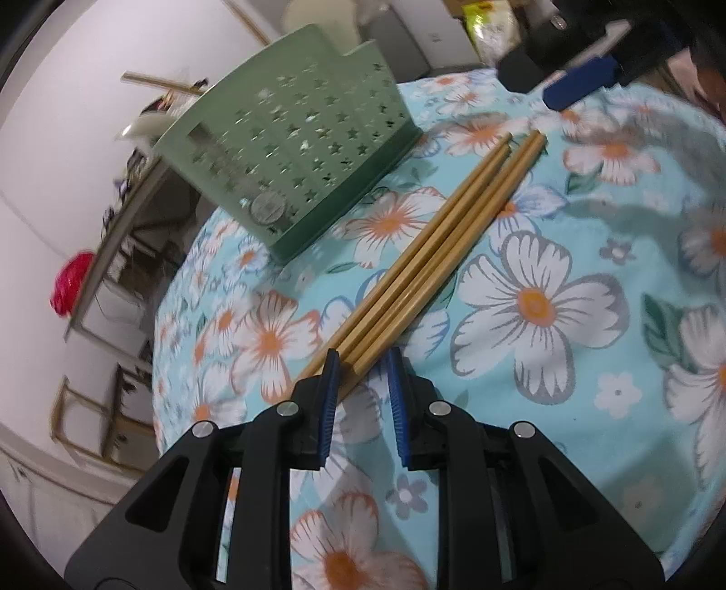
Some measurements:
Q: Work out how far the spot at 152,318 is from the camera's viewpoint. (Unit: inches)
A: Roughly 39.1 inches.
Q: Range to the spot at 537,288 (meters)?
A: Approximately 0.097 meters.
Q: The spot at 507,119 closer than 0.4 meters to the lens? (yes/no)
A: Yes
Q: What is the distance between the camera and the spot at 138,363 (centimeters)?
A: Depth: 90.6 centimeters.
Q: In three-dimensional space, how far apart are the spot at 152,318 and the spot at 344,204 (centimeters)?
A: Roughly 124.6 centimeters.
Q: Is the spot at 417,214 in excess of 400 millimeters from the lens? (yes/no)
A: No
